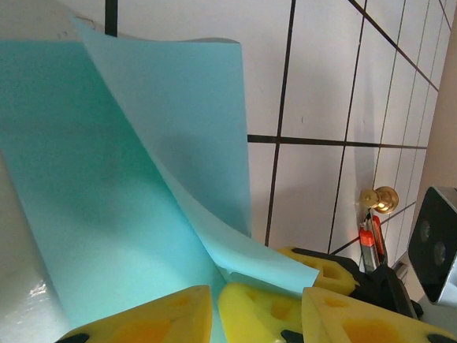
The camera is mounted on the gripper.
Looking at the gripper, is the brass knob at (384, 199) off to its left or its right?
right
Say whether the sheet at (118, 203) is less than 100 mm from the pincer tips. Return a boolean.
true
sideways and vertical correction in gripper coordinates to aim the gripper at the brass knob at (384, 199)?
right by 135 mm / down by 82 mm
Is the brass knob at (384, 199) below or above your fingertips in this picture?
above
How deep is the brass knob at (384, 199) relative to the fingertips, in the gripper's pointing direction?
about 215 mm
